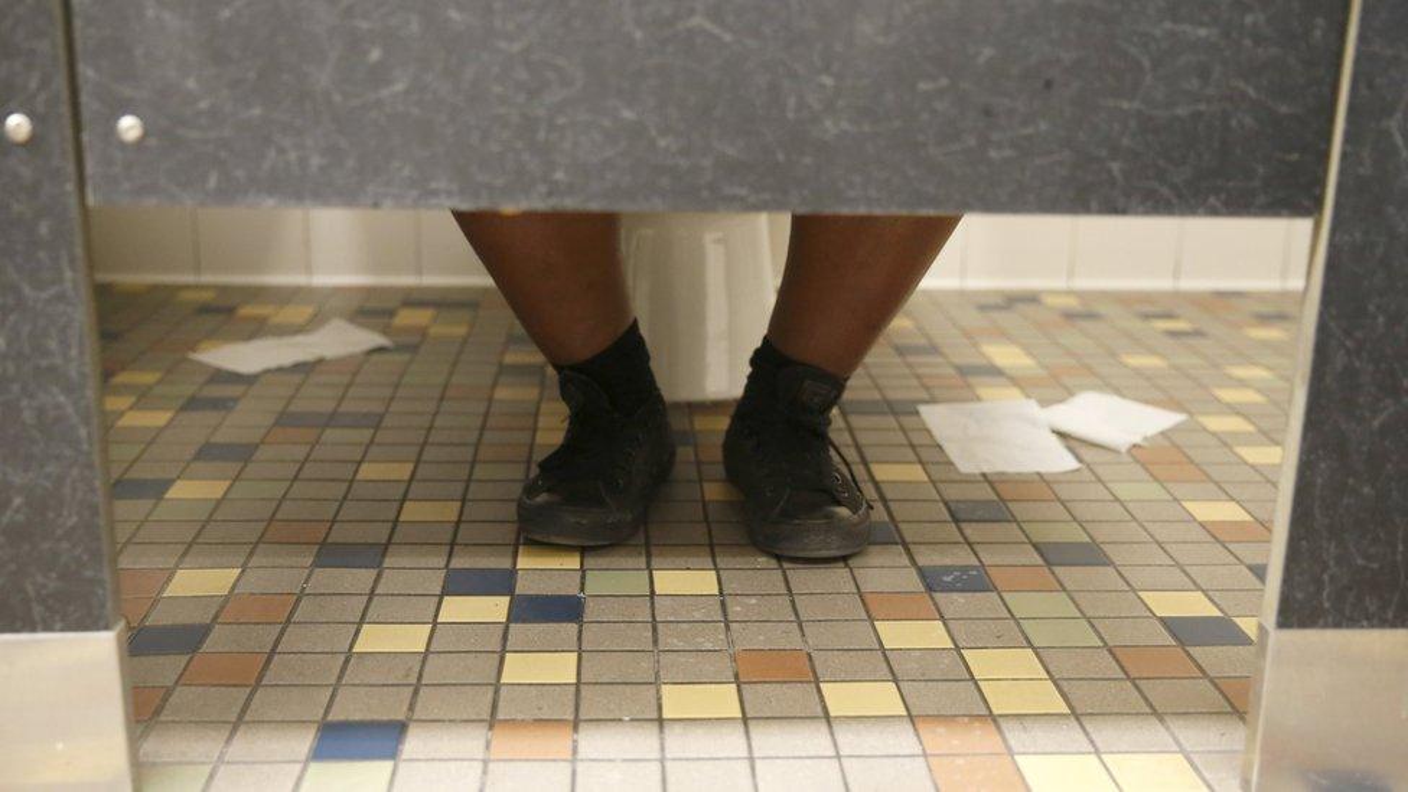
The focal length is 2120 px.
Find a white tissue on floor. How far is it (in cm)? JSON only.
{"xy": [293, 348], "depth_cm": 214.9}
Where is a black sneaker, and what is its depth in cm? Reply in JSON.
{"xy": [795, 469], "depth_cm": 166.7}
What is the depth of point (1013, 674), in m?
1.472
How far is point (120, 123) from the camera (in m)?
1.224
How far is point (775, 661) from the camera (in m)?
1.485
